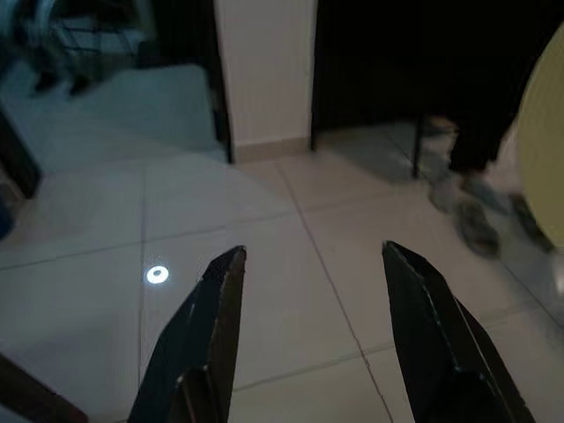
> What's the length of the vector from the spot at pixel column 316, row 377 to the spot at pixel column 465, row 312 (inches)? A rough figure will do. Answer in a sentence.
It comes to 34 inches.
> Find the depth of the spot at pixel column 157, row 264. (in inches) A rough figure will do. Answer in a sentence.
I'd estimate 43 inches.
> In this picture, how far from the camera is the spot at pixel column 277, row 377 (inches)? A rough figure will do. Tell me briefly.
34 inches or so.
